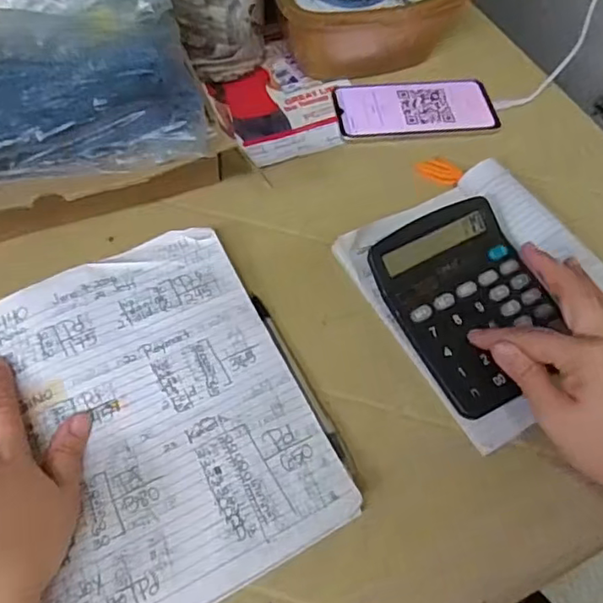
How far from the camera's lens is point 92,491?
0.37 m

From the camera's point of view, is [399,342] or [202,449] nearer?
[202,449]

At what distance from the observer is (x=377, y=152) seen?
0.54 metres

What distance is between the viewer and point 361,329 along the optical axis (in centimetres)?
45.4

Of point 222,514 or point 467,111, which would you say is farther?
point 467,111

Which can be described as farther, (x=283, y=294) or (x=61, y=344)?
(x=283, y=294)

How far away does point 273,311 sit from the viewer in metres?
0.46

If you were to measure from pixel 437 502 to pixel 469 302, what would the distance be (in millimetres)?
141

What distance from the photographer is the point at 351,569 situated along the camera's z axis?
368mm

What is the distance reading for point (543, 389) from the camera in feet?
1.21

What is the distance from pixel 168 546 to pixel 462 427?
0.20m

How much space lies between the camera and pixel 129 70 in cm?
40.3

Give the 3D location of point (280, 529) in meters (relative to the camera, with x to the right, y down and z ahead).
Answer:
(-0.012, 0.136, 0.364)

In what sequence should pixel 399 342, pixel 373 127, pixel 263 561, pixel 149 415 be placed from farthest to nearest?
pixel 373 127, pixel 399 342, pixel 149 415, pixel 263 561

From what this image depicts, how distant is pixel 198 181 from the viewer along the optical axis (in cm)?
51.0

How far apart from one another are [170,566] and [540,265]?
1.005ft

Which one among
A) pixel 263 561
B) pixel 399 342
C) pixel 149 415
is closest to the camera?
pixel 263 561

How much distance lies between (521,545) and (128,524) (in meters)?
0.24

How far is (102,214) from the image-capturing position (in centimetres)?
48.2

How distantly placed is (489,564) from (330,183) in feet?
1.05

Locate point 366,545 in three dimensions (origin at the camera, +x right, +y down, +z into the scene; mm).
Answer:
(40, 150, 375)

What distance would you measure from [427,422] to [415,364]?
45mm

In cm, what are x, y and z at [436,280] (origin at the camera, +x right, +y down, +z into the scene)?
(10.2, -1.6, 44.1)
